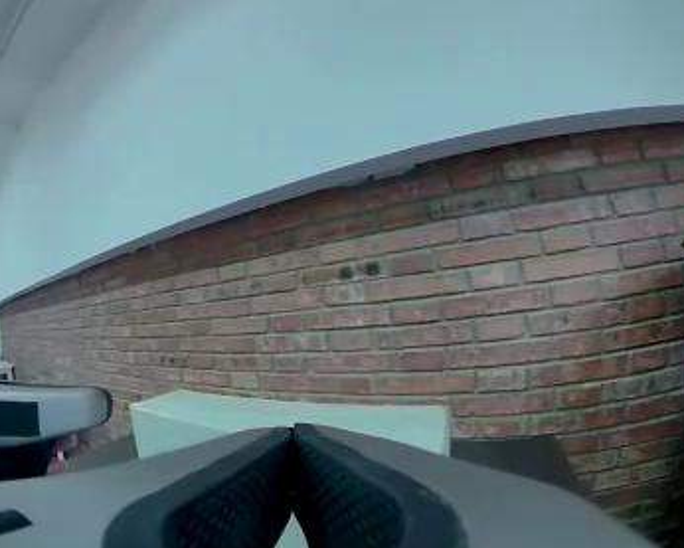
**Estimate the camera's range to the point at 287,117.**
27.7 in from the camera.

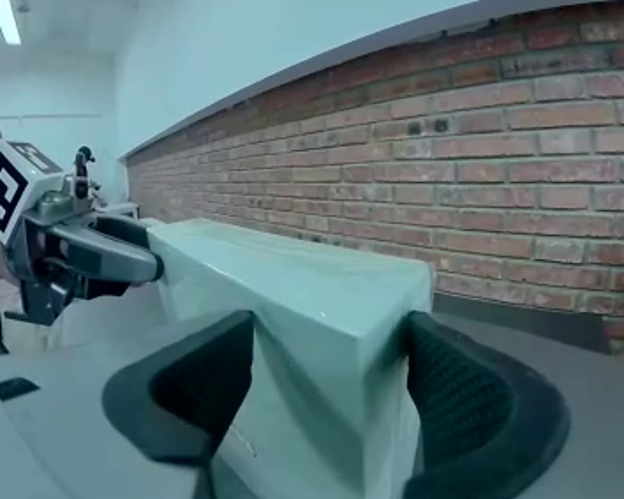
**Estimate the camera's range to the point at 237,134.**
47.4 in from the camera.

